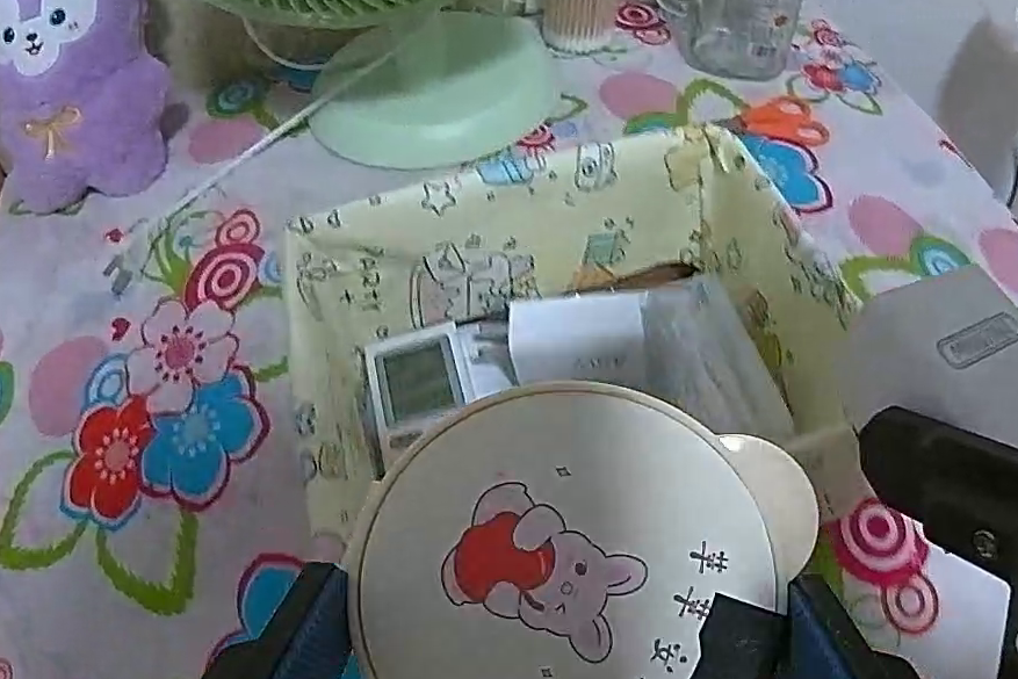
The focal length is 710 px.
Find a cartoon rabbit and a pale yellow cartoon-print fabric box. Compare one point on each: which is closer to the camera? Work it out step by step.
Cartoon rabbit: at (517, 561), depth ≈ 11.6 cm
Pale yellow cartoon-print fabric box: at (433, 252), depth ≈ 29.1 cm
Comparison: 11.6 < 29.1
Closer: cartoon rabbit
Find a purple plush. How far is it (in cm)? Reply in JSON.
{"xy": [78, 84], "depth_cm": 34.2}
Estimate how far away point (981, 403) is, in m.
0.109
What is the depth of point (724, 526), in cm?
11.7
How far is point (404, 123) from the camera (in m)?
0.419
